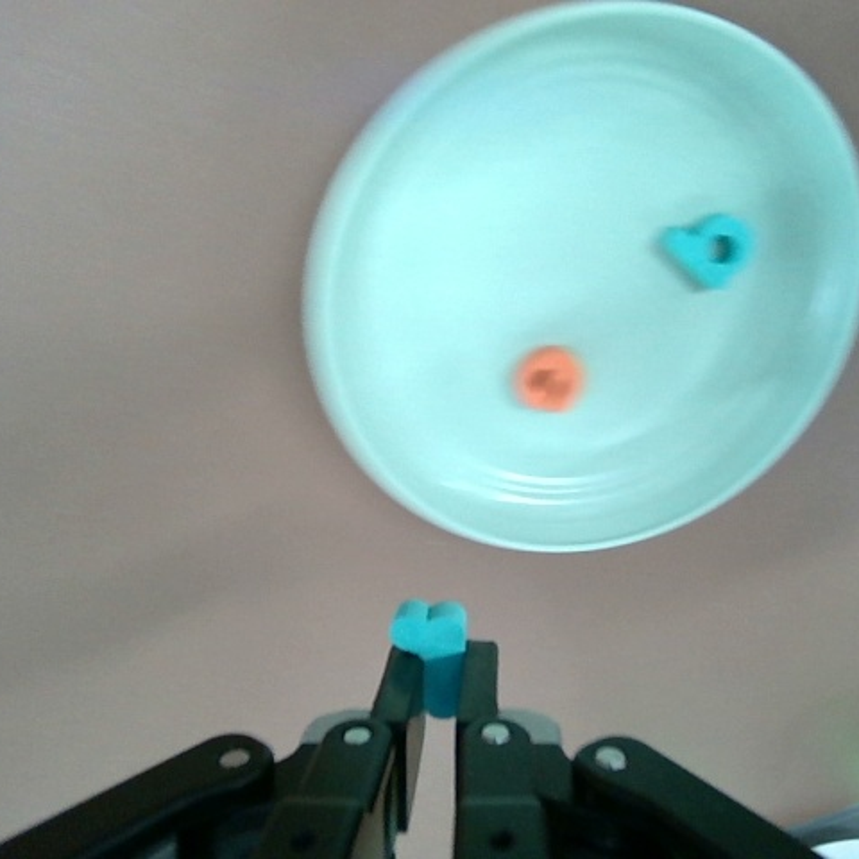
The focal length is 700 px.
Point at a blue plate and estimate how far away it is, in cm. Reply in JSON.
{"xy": [501, 206], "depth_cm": 24.1}
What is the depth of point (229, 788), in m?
0.103
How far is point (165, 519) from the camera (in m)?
0.288
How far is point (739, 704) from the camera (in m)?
0.398
